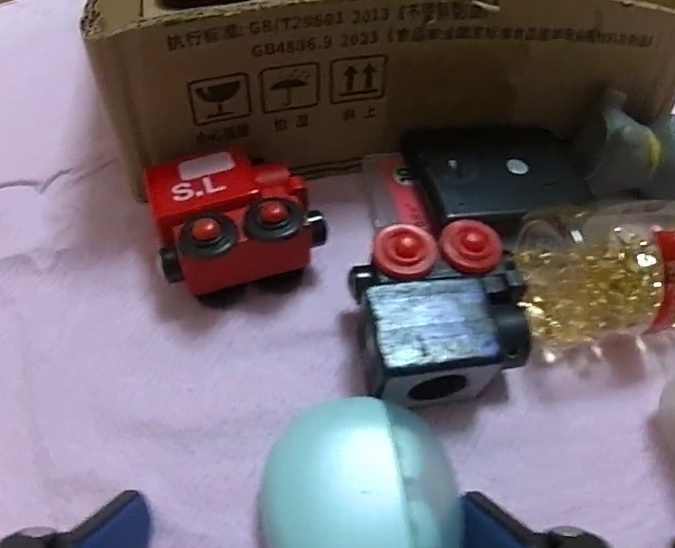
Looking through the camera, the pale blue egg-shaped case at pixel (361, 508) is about five inches away.
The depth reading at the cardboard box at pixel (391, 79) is eight inches.
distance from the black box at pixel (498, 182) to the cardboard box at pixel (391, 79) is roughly two inches
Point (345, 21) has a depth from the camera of seven inches.
